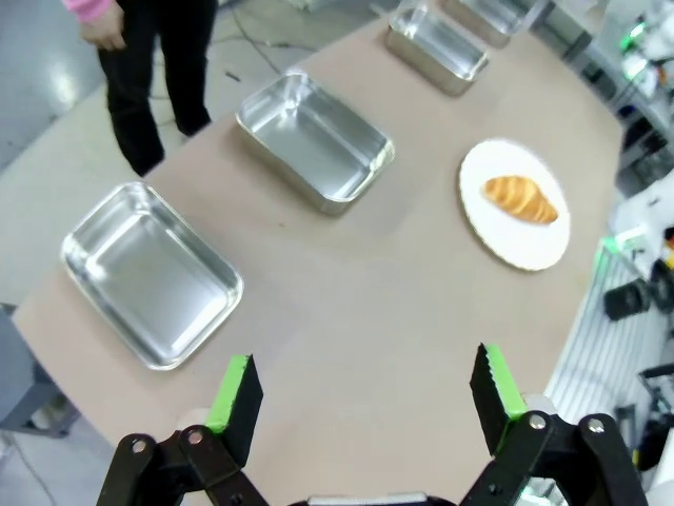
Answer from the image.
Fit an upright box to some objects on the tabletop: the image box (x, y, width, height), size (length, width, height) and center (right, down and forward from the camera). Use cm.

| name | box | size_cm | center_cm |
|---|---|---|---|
| silver metal tray | [61, 182, 182, 188] | [18.4, 13.5, 4.6] | [-20.2, 2.2, 37.3] |
| silver metal tray | [237, 71, 157, 144] | [18.7, 13.9, 5.2] | [-3.5, -14.2, 47.5] |

